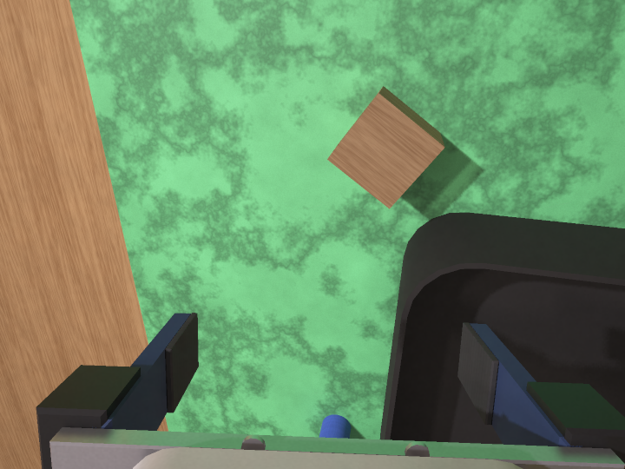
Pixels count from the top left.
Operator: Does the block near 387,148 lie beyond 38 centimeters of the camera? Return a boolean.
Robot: false
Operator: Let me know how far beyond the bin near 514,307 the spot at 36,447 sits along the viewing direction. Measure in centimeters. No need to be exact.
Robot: 118
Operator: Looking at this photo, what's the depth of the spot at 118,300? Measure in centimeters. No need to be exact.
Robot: 126
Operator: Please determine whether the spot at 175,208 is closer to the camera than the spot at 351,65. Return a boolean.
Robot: false
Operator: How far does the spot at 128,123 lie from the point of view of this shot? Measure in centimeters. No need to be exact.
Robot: 38
